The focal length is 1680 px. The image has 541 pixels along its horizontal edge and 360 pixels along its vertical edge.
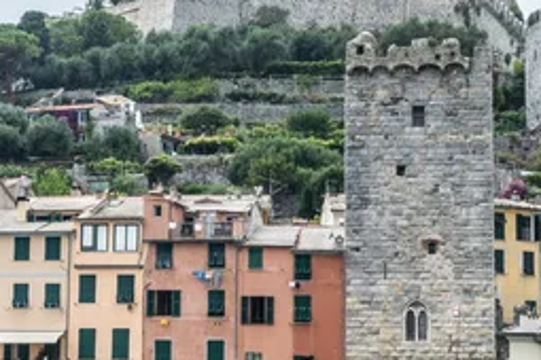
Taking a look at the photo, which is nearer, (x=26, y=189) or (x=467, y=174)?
(x=467, y=174)

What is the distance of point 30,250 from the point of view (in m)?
56.2

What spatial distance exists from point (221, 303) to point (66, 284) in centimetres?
527

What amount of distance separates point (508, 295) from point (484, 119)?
708 cm

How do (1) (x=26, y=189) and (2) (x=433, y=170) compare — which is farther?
(1) (x=26, y=189)

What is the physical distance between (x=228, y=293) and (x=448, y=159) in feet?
27.7

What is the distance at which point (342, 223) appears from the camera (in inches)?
2372

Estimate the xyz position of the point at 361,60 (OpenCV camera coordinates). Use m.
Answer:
(2.97, -3.90, 54.84)

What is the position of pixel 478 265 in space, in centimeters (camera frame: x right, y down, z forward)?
(653, 270, 5297)

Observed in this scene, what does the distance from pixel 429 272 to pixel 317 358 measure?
16.0 ft

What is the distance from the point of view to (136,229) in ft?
183

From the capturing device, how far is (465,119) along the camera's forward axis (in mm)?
54281

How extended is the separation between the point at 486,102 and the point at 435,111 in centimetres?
166

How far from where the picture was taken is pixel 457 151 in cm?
5392

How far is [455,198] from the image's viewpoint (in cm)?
5363

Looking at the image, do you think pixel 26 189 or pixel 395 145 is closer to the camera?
pixel 395 145

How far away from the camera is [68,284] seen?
5586 centimetres

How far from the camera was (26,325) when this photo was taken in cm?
5584

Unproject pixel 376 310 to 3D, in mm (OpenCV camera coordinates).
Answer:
(3349, 4123, 53131)

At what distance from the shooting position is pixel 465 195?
53.6m

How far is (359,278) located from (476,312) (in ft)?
12.5
